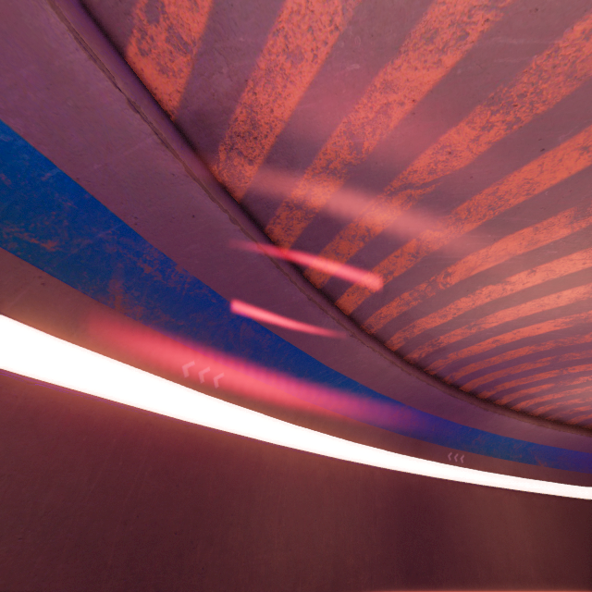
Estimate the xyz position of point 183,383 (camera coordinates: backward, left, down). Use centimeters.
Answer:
(-750, 285, 221)

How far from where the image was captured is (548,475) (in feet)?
64.2

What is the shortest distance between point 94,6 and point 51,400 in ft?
20.2

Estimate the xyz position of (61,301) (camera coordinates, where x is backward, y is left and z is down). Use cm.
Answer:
(-540, 428, 9)

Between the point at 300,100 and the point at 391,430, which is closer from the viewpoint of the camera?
the point at 300,100

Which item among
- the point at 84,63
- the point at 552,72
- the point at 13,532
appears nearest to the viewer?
the point at 84,63

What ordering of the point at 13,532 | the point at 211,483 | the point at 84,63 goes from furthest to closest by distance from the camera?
the point at 211,483
the point at 13,532
the point at 84,63

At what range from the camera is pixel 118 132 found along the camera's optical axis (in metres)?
4.54

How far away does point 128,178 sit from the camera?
16.4 feet

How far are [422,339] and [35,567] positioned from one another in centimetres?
1167

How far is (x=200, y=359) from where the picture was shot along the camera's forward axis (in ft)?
25.5

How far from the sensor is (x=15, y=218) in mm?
4672

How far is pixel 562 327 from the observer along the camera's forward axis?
402 inches

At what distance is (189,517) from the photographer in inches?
281

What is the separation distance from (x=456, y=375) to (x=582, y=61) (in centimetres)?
1266

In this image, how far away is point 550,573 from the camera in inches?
664

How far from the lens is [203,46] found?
4363 millimetres

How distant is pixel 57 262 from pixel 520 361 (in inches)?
639

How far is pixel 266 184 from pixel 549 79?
190 inches

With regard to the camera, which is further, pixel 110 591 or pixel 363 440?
pixel 363 440

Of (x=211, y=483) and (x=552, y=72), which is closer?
(x=552, y=72)

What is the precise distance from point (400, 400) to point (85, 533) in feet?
39.6

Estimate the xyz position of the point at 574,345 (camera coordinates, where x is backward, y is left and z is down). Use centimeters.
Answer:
(-1118, -1053, 187)
